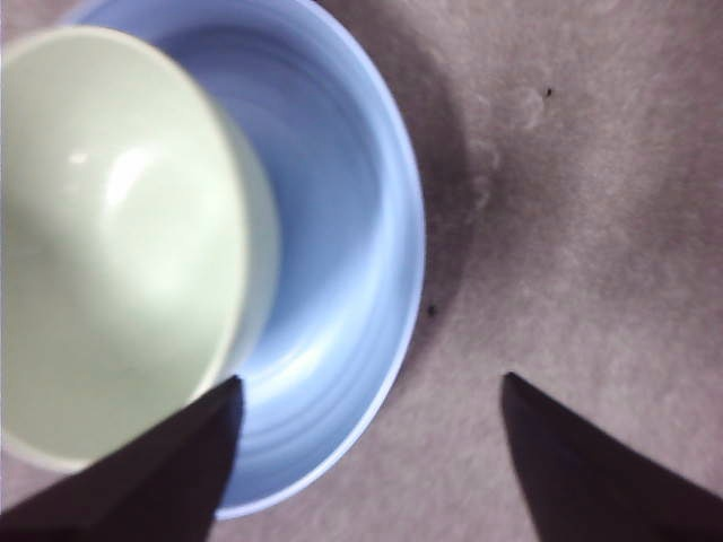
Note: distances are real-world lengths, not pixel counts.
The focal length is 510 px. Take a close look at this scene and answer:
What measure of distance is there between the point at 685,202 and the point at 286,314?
0.478ft

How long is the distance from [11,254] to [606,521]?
0.227 meters

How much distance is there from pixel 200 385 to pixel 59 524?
0.086 metres

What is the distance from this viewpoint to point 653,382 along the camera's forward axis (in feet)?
0.537

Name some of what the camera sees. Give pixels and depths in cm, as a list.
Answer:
- bowl (112, 226): 22.4 cm

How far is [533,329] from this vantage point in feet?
0.578

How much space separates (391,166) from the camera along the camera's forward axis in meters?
0.180

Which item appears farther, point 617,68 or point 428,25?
point 428,25

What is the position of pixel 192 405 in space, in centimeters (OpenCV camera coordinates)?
(-3.6, 2.8, 10.4)

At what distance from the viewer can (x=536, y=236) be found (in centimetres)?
17.6

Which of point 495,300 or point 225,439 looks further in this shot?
point 495,300

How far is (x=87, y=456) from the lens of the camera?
0.170m

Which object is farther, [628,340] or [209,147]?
[209,147]

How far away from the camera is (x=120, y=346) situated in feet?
0.706

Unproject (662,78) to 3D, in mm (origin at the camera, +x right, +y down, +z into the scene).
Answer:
(93, -61, 162)

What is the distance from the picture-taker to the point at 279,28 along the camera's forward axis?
19.3 centimetres

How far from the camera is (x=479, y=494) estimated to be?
18.3 cm

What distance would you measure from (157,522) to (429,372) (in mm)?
120
